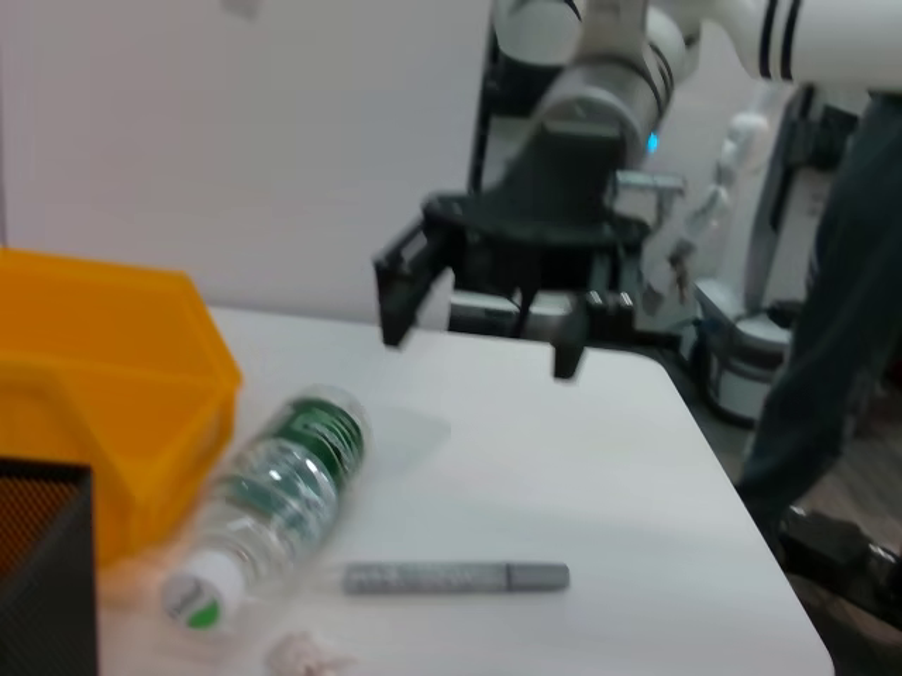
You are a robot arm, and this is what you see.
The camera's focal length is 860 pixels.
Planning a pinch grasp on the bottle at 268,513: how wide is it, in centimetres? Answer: approx. 5.6cm
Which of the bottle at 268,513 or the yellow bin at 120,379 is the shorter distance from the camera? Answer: the bottle
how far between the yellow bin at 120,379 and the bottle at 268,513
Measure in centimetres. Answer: approx. 14.8cm
